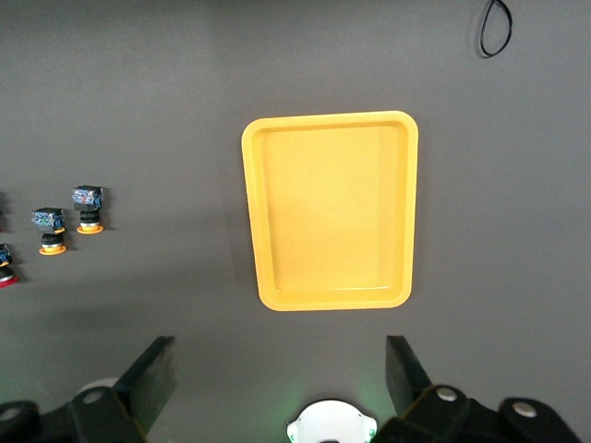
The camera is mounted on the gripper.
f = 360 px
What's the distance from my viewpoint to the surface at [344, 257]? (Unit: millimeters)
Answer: 632 mm
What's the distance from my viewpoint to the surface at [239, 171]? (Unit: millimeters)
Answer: 591 mm
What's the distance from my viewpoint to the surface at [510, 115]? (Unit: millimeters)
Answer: 543 mm
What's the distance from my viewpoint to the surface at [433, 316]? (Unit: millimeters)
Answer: 667 mm
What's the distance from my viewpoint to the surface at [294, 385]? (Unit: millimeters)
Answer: 737 mm
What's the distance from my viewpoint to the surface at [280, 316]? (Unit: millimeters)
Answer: 681 mm
